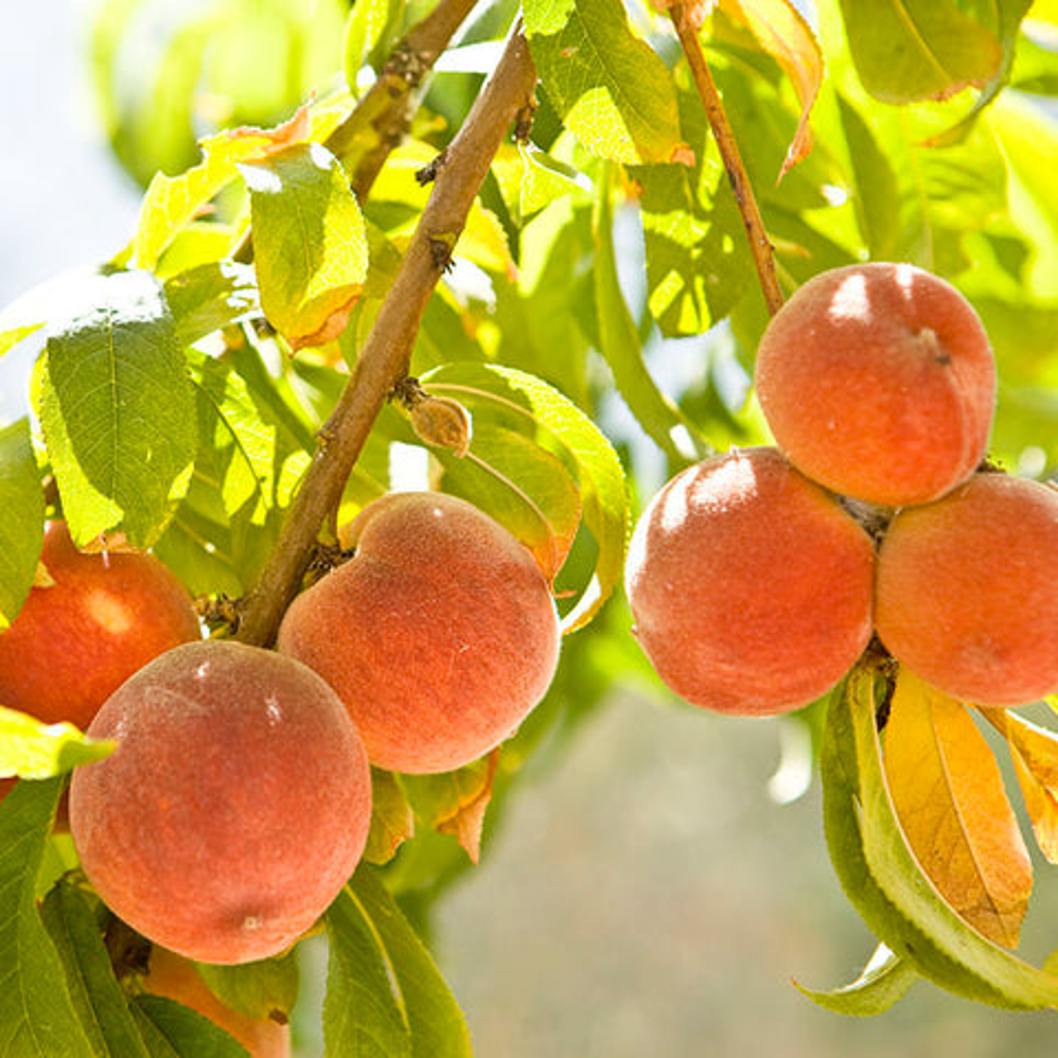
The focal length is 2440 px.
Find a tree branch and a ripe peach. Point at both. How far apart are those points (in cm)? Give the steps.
Tree branch: at (389, 336), depth ≈ 58.1 cm
Ripe peach: at (223, 801), depth ≈ 51.7 cm
Difference across the image ≈ 10.8 cm
Depth difference = 58.1 − 51.7 = 6.4 cm
Straight-line distance = √(difference across the image² + depth difference²) = √(10.8² + 6.4²) = 12.6 cm
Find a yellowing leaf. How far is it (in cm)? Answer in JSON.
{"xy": [957, 810], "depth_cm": 57.6}
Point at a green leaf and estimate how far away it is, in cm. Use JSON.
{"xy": [631, 351], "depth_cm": 70.3}
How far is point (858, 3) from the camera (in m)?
0.640
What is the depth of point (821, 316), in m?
0.541
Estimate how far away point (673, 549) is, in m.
0.542
